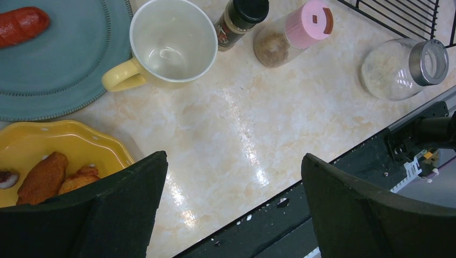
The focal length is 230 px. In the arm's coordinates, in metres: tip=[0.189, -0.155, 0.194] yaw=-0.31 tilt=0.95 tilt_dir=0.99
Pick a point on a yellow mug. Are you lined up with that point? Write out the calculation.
Yellow mug: at (173, 36)
Going straight down, the gripper lands at: (186, 147)
Gap right in the image ≈ -0.023 m
Gap up in the image ≈ 0.135 m
Image right, in the arm's axes = (cos(yaw), sin(yaw)) = (cos(-0.31), sin(-0.31)) = (0.952, -0.305)
Image up, in the arm's axes = (-sin(yaw), cos(yaw)) = (0.305, 0.952)
Move = gap right × image right + gap up × image up = -0.023 × (0.952, -0.305) + 0.135 × (0.305, 0.952) = (0.019, 0.136) m
Goal = tip + move = (0.189, -0.155) + (0.019, 0.136) = (0.208, -0.019) m
Distance to move = √(0.019² + 0.136²) = 0.137 m
Lined up (within 0.02 m)? 0.137 ≥ 0.02, so no
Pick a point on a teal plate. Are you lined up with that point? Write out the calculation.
Teal plate: at (54, 66)
Going straight down, the gripper lands at: (186, 147)
Gap right in the image ≈ -0.152 m
Gap up in the image ≈ 0.094 m
Image right, in the arm's axes = (cos(yaw), sin(yaw)) = (cos(-0.31), sin(-0.31)) = (0.952, -0.305)
Image up, in the arm's axes = (-sin(yaw), cos(yaw)) = (0.305, 0.952)
Move = gap right × image right + gap up × image up = -0.152 × (0.952, -0.305) + 0.094 × (0.305, 0.952) = (-0.116, 0.136) m
Goal = tip + move = (0.189, -0.155) + (-0.116, 0.136) = (0.073, -0.019) m
Distance to move = √((-0.116)² + 0.136²) = 0.179 m
Lined up (within 0.02 m)? 0.179 ≥ 0.02, so no
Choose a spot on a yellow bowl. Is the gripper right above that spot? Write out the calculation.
Yellow bowl: at (30, 140)
Going straight down, the gripper lands at: (186, 147)
Gap right in the image ≈ -0.172 m
Gap up in the image ≈ 0.011 m
Image right, in the arm's axes = (cos(yaw), sin(yaw)) = (cos(-0.31), sin(-0.31)) = (0.952, -0.305)
Image up, in the arm's axes = (-sin(yaw), cos(yaw)) = (0.305, 0.952)
Move = gap right × image right + gap up × image up = -0.172 × (0.952, -0.305) + 0.011 × (0.305, 0.952) = (-0.160, 0.063) m
Goal = tip + move = (0.189, -0.155) + (-0.160, 0.063) = (0.029, -0.092) m
Distance to move = √((-0.160)² + 0.063²) = 0.172 m
Lined up (within 0.02 m)? 0.172 ≥ 0.02, so no
